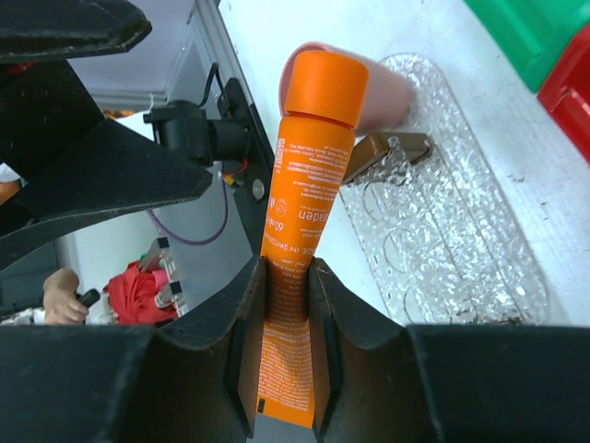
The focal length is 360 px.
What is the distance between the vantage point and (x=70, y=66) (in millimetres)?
165

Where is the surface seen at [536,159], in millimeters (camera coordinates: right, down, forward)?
(181, -45, 266)

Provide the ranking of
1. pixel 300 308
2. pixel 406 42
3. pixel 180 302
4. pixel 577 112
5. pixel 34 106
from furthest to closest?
pixel 180 302
pixel 406 42
pixel 577 112
pixel 34 106
pixel 300 308

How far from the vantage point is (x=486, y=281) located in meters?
0.306

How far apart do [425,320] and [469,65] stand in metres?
0.231

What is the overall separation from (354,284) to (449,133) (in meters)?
0.201

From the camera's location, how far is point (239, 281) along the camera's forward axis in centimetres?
11.3

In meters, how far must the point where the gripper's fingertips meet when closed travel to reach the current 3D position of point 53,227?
0.109

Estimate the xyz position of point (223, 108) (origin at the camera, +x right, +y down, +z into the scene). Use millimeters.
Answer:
(-115, -185, 599)

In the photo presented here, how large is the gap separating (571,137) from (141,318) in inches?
41.75

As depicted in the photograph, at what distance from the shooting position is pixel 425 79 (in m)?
0.327

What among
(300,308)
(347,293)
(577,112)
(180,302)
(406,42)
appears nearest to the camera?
(347,293)

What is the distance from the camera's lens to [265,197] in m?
0.553

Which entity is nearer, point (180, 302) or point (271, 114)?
point (271, 114)

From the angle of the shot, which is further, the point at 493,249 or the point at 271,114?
the point at 271,114

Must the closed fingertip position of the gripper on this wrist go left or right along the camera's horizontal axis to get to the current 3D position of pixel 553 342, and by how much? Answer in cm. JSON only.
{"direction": "right", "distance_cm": 2.7}

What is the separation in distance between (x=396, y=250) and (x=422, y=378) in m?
0.359

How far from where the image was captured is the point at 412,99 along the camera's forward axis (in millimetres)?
339

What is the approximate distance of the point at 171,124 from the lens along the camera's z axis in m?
0.458

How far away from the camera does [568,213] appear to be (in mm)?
256

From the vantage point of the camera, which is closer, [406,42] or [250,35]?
[406,42]

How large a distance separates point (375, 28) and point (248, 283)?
345 mm

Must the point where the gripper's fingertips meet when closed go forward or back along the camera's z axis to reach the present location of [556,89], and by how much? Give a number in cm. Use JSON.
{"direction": "forward", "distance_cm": 6.5}

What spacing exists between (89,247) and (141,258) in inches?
53.78

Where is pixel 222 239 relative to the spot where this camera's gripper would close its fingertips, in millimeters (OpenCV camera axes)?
(-130, 18, 538)

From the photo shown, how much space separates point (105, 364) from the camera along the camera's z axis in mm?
32

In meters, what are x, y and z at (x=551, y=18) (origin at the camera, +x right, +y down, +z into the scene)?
(0.149, -0.116, 0.208)
